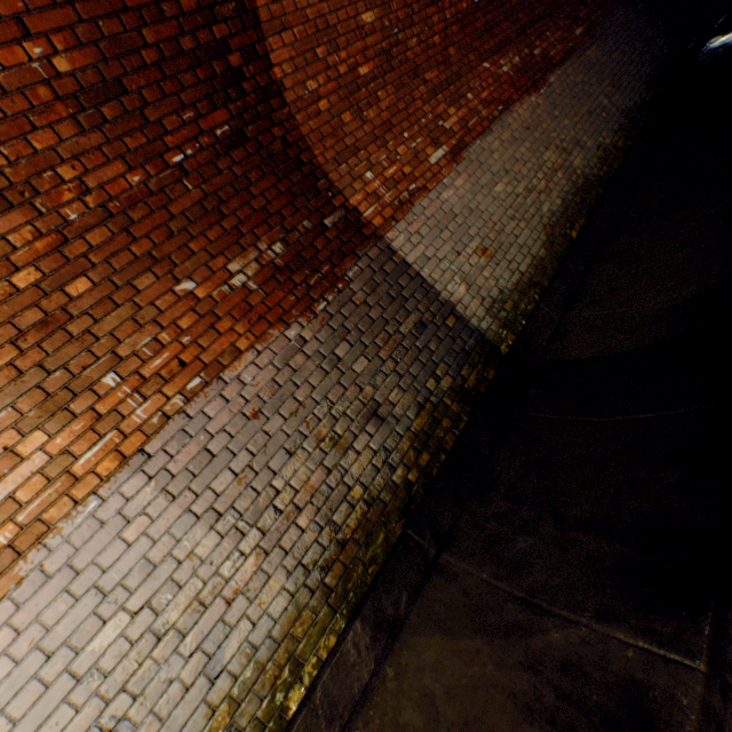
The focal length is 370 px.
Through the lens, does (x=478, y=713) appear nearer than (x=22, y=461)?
Yes

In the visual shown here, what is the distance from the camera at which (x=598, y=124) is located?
5.44m

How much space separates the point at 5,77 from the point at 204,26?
4.54ft

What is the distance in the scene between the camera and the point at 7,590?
1.83 m

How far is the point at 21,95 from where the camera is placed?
209 centimetres

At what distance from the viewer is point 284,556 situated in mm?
2270

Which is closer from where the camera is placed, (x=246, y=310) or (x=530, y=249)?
(x=246, y=310)

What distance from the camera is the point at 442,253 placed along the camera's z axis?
11.7ft

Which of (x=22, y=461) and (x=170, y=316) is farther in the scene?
(x=170, y=316)

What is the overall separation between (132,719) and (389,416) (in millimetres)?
2159

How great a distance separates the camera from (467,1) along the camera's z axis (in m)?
4.82

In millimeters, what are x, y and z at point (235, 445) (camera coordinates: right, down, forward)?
(-855, 519, 2389)

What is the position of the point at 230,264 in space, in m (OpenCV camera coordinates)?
(-1.02, -0.76, 2.75)

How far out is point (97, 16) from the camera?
2260 millimetres

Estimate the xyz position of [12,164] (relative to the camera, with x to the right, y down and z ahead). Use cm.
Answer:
(-204, -116, 211)

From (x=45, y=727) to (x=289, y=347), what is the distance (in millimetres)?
2304

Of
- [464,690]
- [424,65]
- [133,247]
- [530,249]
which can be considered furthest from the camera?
[424,65]

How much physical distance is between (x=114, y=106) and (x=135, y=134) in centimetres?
17

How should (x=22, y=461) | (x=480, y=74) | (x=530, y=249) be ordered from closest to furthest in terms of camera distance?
1. (x=22, y=461)
2. (x=530, y=249)
3. (x=480, y=74)

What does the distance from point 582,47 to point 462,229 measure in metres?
5.30

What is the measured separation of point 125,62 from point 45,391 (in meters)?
2.18

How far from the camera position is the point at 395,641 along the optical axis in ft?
7.02

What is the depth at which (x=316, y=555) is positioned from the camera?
2330mm
